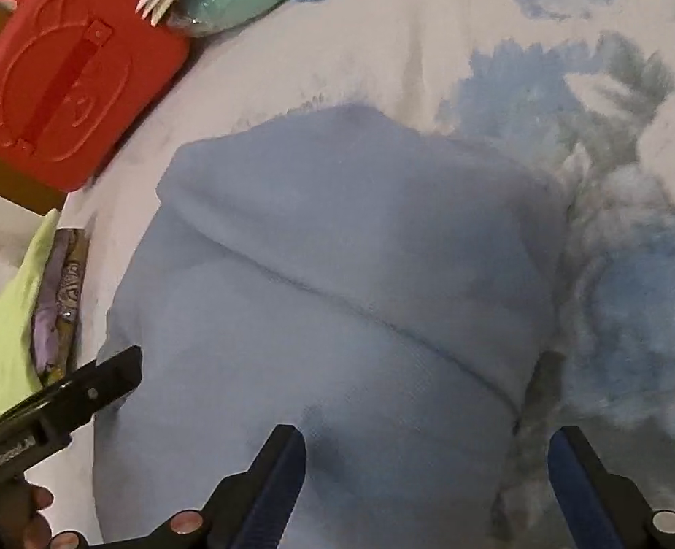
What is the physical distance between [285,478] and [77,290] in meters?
0.428

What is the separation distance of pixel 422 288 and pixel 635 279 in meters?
0.077

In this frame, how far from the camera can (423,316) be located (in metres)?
0.120

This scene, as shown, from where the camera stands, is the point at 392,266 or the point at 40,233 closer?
the point at 392,266

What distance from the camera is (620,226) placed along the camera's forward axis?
13.8 centimetres

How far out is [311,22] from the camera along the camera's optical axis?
1.081ft

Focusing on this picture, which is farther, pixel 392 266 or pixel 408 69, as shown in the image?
pixel 408 69

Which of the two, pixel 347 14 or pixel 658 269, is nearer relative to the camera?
pixel 658 269

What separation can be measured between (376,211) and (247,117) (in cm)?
22.5

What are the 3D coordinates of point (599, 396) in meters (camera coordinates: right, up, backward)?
(0.084, -0.039, -0.124)

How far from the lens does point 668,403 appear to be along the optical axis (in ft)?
0.358

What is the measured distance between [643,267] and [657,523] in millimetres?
99

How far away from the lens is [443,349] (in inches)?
4.61

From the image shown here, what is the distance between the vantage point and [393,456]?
0.112 meters

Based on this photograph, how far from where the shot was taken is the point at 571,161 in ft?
0.518

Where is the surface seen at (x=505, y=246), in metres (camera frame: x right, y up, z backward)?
(0.049, 0.009, -0.125)

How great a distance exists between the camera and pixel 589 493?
0.239 feet
